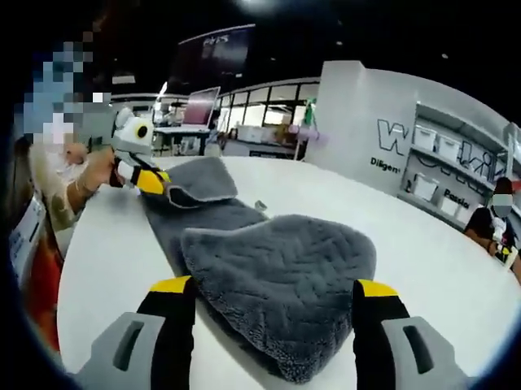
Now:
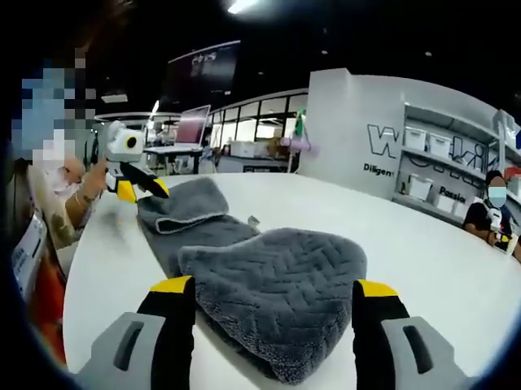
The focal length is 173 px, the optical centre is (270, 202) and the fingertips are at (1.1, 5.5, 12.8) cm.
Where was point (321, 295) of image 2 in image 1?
[332, 288]
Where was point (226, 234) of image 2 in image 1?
[233, 218]
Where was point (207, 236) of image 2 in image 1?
[213, 219]
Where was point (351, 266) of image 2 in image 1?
[361, 259]
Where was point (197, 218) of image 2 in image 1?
[203, 200]
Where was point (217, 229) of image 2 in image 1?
[224, 212]
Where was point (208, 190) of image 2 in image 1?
[215, 171]
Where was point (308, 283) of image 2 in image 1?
[318, 274]
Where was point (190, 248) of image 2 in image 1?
[194, 230]
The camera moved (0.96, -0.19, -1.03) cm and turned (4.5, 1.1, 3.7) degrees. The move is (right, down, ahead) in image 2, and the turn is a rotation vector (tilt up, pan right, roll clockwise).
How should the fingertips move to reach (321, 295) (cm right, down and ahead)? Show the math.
Same point in image 1: (332, 288)
Lens distortion: too large to triangulate
Depth by eye: about 12.7 cm
Right of the camera: about 4.4 cm
Down from the camera: about 7.9 cm
From the fingertips = (right, down, depth) - fingertips = (4.4, 7.9, 12.7) - (1.1, 5.5, 12.8) = (3.3, 2.4, -0.1) cm
Between the fingers? no
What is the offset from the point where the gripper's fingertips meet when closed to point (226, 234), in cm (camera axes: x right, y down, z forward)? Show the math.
Same point in image 1: (233, 218)
Lens distortion: small
Without the rotation = (233, 218) rotated by (-4.5, -1.1, -3.7) degrees = (231, 234)
Disparity in x = 231 - 226 = 5 px, too small to triangulate
Depth by eye: about 26.1 cm
Right of the camera: about -6.8 cm
Down from the camera: about 5.0 cm
From the fingertips = (right, down, depth) - fingertips = (-6.8, 5.0, 26.1) - (1.1, 5.5, 12.8) = (-7.9, -0.5, 13.3) cm
Between the fingers? no
